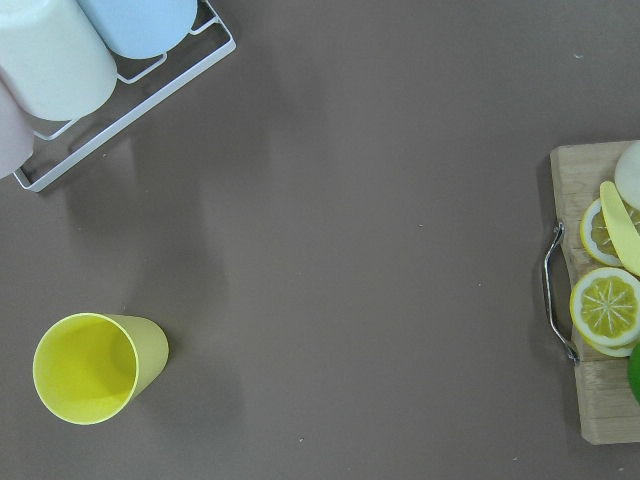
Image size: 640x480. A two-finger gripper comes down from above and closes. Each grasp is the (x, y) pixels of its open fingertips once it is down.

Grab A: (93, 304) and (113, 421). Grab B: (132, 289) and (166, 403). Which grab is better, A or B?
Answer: A

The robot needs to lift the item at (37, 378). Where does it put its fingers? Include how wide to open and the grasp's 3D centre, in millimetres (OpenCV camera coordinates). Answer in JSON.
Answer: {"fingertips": [[90, 303], [123, 419]], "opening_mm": 90, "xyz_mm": [-160, 89, 349]}

